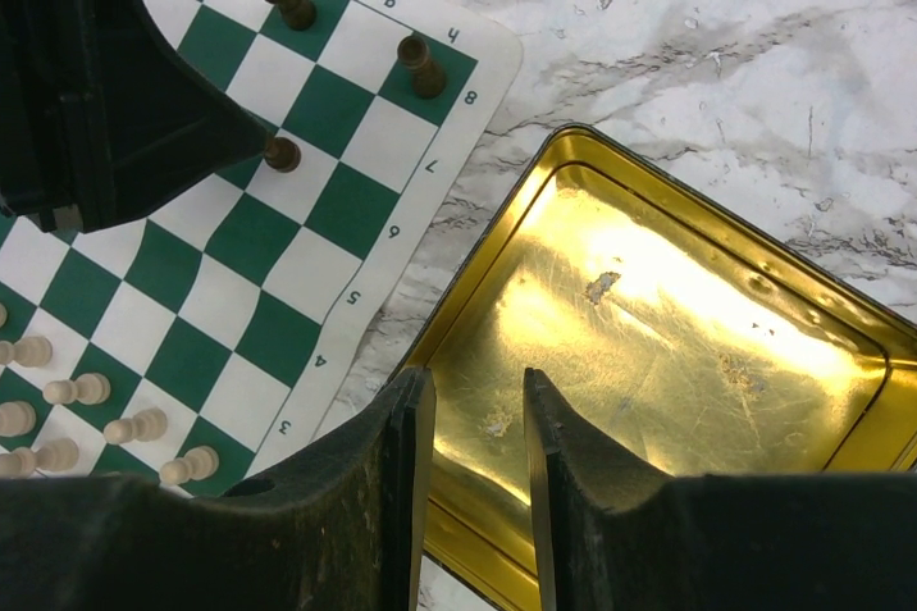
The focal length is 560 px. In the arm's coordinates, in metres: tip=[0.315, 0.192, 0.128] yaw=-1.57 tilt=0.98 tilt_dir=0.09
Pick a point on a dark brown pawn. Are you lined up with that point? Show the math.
Dark brown pawn: pixel (415, 57)
Going straight down, the gripper lands at: (520, 374)
Gap right in the picture ~ -0.039 m
Gap up in the picture ~ 0.138 m
Picture right, in the arm's axes = (cos(yaw), sin(yaw)) = (cos(-1.57), sin(-1.57)) = (0.001, -1.000)
Picture up, in the arm's axes = (-sin(yaw), cos(yaw)) = (1.000, 0.001)
Move = gap right * picture right + gap up * picture up = -0.039 * (0.001, -1.000) + 0.138 * (1.000, 0.001) = (0.138, 0.039) m
New position = tip + move = (0.315, 0.192) + (0.138, 0.039) = (0.453, 0.231) m
Distance to move = sqrt(0.138**2 + 0.039**2) = 0.143 m
Lined up (within 0.02 m)? 0.143 >= 0.02, so no
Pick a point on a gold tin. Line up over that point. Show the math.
Gold tin: pixel (735, 364)
Going straight down, the gripper lands at: (520, 374)
Gap right in the picture ~ 0.095 m
Gap up in the picture ~ 0.004 m
Picture right, in the arm's axes = (cos(yaw), sin(yaw)) = (cos(-1.57), sin(-1.57)) = (0.001, -1.000)
Picture up, in the arm's axes = (-sin(yaw), cos(yaw)) = (1.000, 0.001)
Move = gap right * picture right + gap up * picture up = 0.095 * (0.001, -1.000) + 0.004 * (1.000, 0.001) = (0.004, -0.095) m
New position = tip + move = (0.315, 0.192) + (0.004, -0.095) = (0.319, 0.097) m
Distance to move = sqrt(0.004**2 + (-0.095)**2) = 0.095 m
Already lined up (within 0.02 m)? 0.095 >= 0.02, so no
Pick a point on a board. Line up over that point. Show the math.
Board: pixel (208, 301)
Going straight down, the gripper lands at: (520, 374)
Gap right in the picture ~ -0.158 m
Gap up in the picture ~ 0.038 m
Picture right, in the arm's axes = (cos(yaw), sin(yaw)) = (cos(-1.57), sin(-1.57)) = (0.001, -1.000)
Picture up, in the arm's axes = (-sin(yaw), cos(yaw)) = (1.000, 0.001)
Move = gap right * picture right + gap up * picture up = -0.158 * (0.001, -1.000) + 0.038 * (1.000, 0.001) = (0.038, 0.158) m
New position = tip + move = (0.315, 0.192) + (0.038, 0.158) = (0.353, 0.350) m
Distance to move = sqrt(0.038**2 + 0.158**2) = 0.163 m
Already lined up (within 0.02 m)? 0.163 >= 0.02, so no
